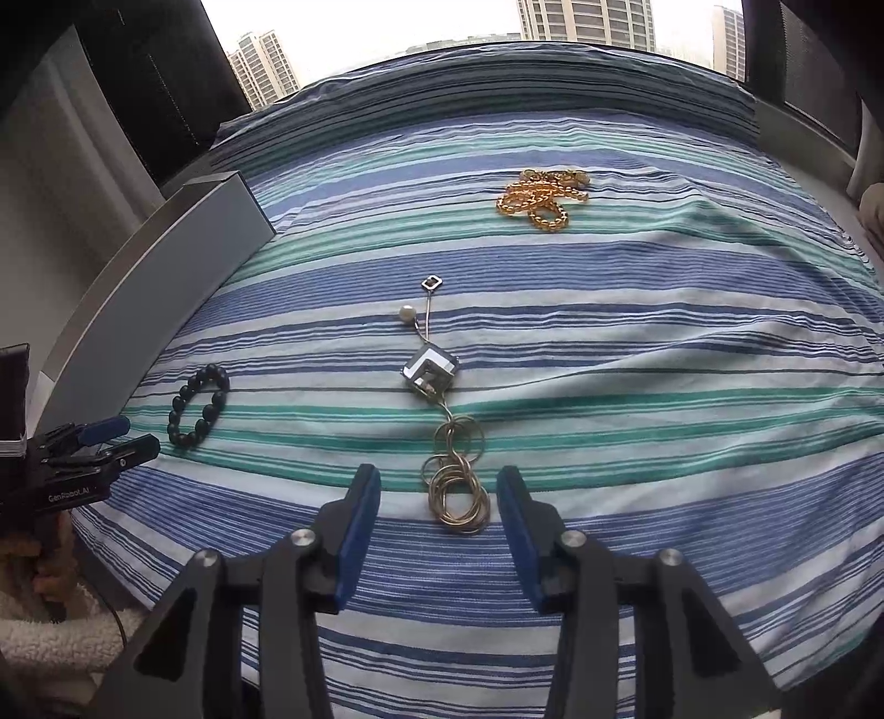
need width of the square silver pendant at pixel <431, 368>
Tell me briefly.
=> Measured across, the square silver pendant at pixel <431, 368> comes to 3 cm.
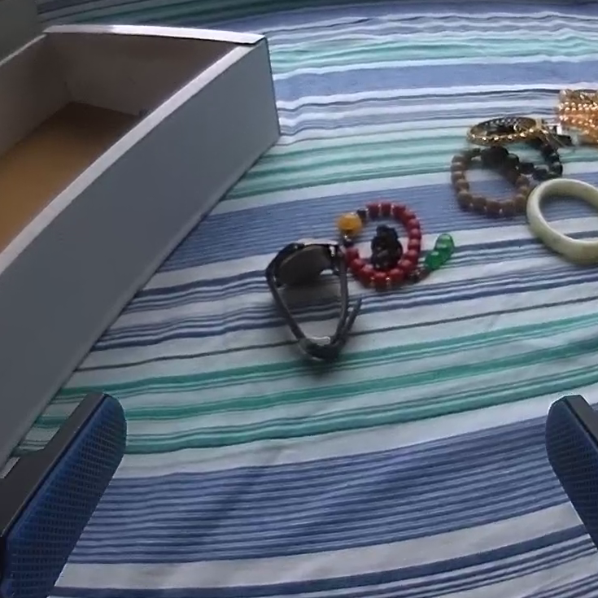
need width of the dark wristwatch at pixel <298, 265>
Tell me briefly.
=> Measured across, the dark wristwatch at pixel <298, 265> comes to 5 cm.
